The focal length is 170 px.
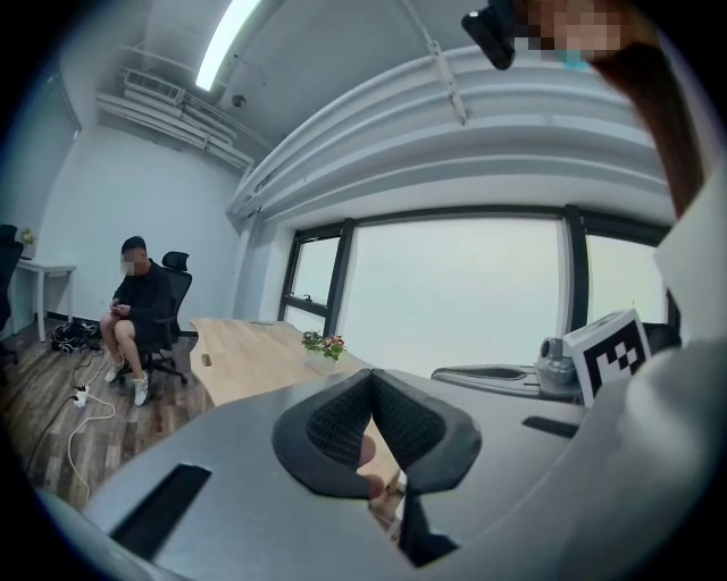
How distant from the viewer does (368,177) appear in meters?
1.13

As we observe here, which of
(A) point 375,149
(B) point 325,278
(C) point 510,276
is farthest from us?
(B) point 325,278

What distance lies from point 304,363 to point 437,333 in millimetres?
816

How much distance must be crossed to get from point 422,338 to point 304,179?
5.074ft

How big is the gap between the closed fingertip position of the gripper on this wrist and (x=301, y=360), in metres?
0.75

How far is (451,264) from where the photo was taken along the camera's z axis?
105.9 cm

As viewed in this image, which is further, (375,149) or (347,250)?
(347,250)

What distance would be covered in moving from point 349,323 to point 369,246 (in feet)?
2.28

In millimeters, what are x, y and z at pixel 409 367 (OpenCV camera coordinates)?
(299, 554, 1120)

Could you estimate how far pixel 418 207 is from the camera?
1.14 m

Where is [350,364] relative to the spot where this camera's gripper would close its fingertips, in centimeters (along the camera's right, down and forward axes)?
(-8.8, 32.3, 68.7)

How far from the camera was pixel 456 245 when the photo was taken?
1.05 metres

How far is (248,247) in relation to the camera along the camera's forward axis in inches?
83.26

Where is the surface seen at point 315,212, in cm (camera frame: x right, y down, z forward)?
(-47.5, -69.9, 147.2)

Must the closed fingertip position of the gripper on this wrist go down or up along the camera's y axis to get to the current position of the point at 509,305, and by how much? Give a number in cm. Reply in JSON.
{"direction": "down", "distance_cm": 5.0}

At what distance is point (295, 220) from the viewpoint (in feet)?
5.63

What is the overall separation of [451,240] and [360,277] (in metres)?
0.78

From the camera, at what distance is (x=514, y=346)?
779 millimetres

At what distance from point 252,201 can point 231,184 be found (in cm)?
92.1

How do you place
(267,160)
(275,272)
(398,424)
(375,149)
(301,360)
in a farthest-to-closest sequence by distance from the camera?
(275,272), (267,160), (375,149), (301,360), (398,424)

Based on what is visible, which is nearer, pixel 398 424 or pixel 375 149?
pixel 398 424

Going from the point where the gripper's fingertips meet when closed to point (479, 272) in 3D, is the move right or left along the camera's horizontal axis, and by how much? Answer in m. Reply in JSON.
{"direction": "right", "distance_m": 0.695}

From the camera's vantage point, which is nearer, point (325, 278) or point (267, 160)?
point (267, 160)

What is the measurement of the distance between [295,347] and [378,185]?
1139 mm

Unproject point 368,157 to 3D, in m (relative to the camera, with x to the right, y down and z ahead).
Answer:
(0.013, -0.896, 1.002)

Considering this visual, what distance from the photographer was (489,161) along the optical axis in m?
0.67

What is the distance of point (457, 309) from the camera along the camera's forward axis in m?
1.00
